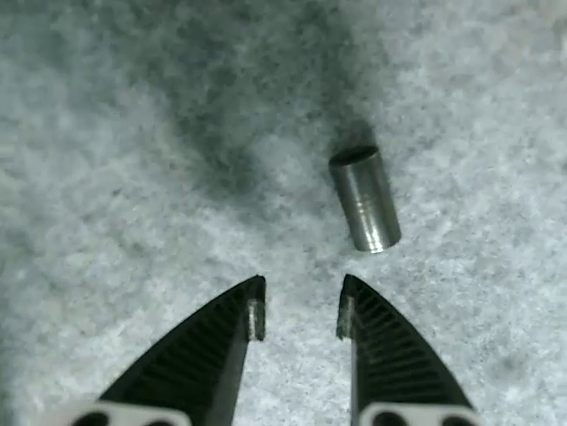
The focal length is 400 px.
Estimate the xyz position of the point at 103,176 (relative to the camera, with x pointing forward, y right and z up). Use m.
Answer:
(0.129, -0.057, 0.012)

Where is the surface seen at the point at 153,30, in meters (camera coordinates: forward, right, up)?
(0.120, -0.038, 0.054)

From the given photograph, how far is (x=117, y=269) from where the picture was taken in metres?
0.140

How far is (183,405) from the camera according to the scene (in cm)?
7.9

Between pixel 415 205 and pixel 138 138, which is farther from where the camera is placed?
pixel 415 205

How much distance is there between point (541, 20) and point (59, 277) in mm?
189

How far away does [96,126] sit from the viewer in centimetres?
12.5

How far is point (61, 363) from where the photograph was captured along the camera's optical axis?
14.6cm

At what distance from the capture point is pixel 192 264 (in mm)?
143

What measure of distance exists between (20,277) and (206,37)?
98 millimetres

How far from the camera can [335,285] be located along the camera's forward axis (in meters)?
0.154

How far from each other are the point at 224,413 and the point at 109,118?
91mm

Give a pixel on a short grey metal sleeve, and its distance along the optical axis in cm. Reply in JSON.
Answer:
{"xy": [365, 200], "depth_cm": 13.4}

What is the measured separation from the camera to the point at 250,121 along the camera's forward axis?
0.133 m

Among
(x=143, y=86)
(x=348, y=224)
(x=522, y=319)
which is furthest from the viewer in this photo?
(x=522, y=319)

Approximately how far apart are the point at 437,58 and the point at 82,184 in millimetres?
125

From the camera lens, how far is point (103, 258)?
0.138m

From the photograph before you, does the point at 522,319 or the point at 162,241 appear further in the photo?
the point at 522,319
